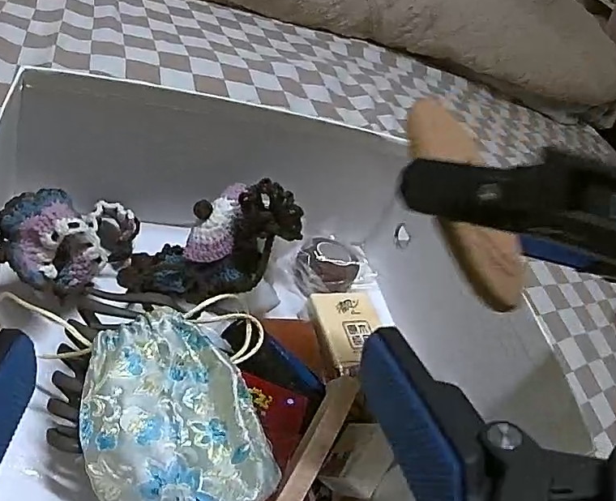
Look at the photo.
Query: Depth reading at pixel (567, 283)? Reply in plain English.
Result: 59.6 cm.
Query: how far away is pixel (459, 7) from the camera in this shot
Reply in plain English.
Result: The depth is 85.7 cm.
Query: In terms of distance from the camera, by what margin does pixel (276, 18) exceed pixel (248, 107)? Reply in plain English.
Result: Close to 46.4 cm.
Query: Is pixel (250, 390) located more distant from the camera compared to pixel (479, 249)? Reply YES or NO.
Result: YES
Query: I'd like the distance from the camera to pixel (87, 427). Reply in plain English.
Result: 18.1 cm from the camera.
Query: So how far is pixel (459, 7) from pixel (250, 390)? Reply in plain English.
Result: Looks like 87.7 cm.
